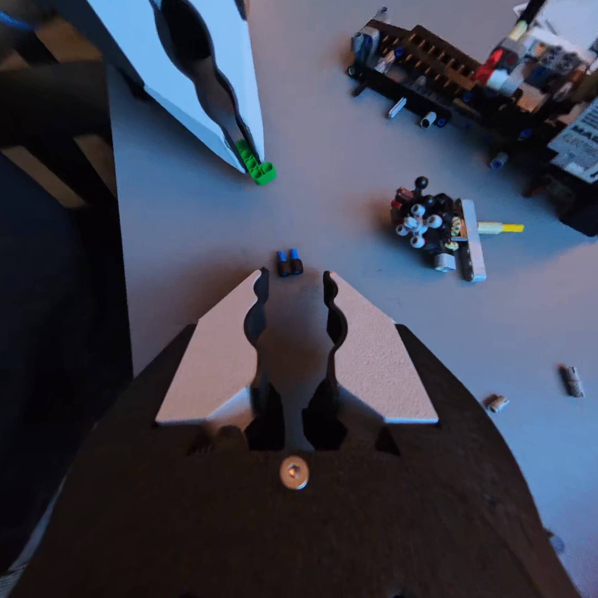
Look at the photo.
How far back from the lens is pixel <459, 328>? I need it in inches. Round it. Pixel <459, 328> sits about 6 in away.
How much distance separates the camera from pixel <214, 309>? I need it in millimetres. 102 mm, roughly.
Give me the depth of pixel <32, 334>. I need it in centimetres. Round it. About 19 cm from the camera.
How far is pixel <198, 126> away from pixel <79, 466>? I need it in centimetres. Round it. roughly 16 cm
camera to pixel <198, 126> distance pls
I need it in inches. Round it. It's roughly 6 in from the lens.
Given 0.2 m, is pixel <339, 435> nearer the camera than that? yes
